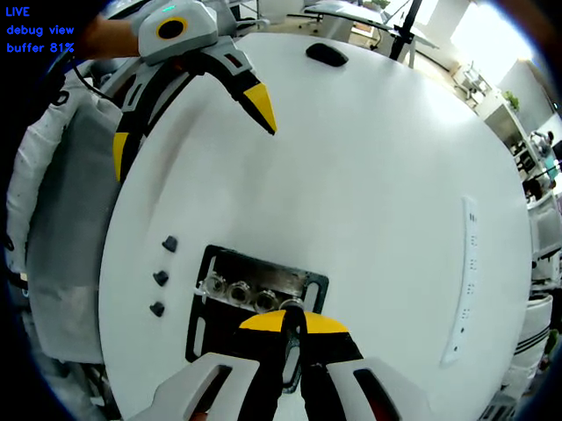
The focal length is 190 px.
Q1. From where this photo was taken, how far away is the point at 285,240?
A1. Depth: 20.0 centimetres.

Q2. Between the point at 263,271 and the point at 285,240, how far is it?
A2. Somewhere around 5.7 centimetres.

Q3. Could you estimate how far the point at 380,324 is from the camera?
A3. Approximately 18.1 centimetres.

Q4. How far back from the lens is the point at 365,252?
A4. 20.0 centimetres or so.

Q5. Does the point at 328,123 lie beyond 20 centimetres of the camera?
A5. Yes

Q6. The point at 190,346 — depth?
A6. Its depth is about 16.3 centimetres.

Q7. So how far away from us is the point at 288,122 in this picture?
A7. 23.7 centimetres from the camera.

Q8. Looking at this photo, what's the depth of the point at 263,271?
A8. Around 15.0 centimetres.

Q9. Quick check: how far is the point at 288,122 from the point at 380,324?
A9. About 29.4 centimetres.

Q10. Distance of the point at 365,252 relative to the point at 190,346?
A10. That's roughly 23.8 centimetres.

